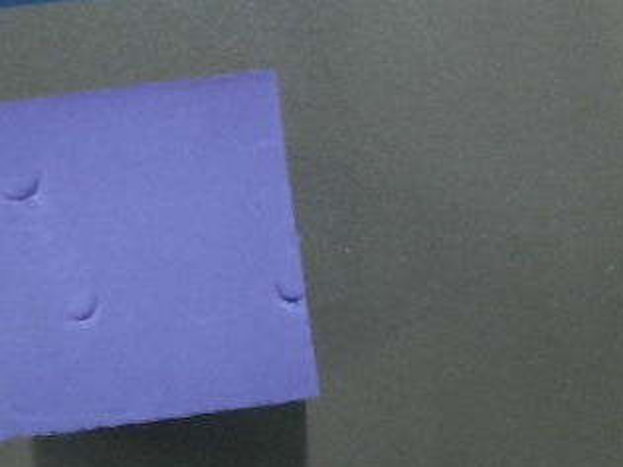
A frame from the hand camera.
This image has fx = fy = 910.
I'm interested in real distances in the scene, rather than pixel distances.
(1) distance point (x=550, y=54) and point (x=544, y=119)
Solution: 0.7 inches
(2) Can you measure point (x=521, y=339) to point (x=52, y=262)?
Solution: 4.6 inches
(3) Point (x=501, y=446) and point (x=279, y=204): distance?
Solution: 3.7 inches
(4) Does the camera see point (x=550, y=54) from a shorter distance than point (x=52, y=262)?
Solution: no
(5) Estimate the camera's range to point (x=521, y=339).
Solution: 8.7 inches
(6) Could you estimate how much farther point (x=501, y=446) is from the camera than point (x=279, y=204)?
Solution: 2.2 inches
